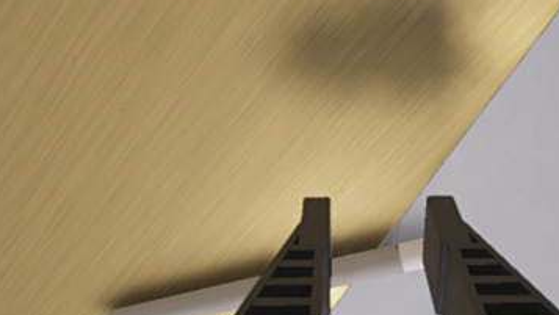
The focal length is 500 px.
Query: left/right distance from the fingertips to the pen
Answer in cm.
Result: 4.6 to the left
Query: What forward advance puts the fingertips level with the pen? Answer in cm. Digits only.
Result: 4.9
